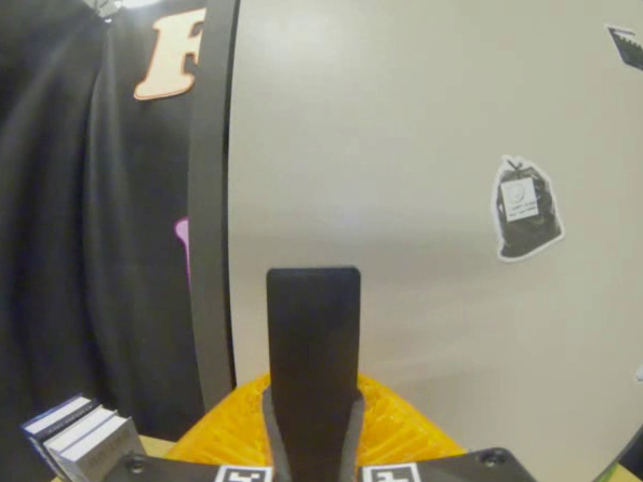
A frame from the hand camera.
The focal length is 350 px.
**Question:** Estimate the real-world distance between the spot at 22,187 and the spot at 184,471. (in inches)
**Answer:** 30.6 inches

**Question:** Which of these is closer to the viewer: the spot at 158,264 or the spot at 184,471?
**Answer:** the spot at 184,471

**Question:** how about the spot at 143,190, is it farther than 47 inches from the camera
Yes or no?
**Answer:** no

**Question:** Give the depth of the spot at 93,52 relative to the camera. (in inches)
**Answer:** 25.4 inches

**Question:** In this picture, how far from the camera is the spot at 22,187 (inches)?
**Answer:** 21.0 inches

